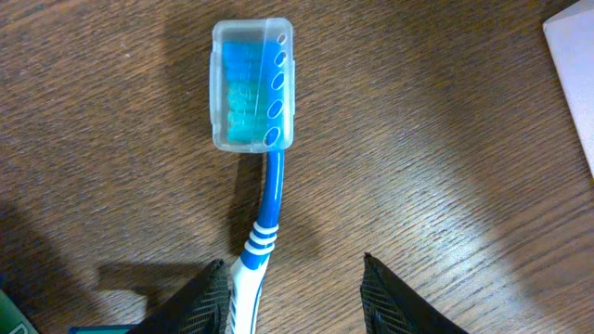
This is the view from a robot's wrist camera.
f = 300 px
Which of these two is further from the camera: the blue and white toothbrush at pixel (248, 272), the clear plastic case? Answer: The blue and white toothbrush
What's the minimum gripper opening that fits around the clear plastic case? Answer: About 2.4 centimetres
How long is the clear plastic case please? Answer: About 3.6 centimetres
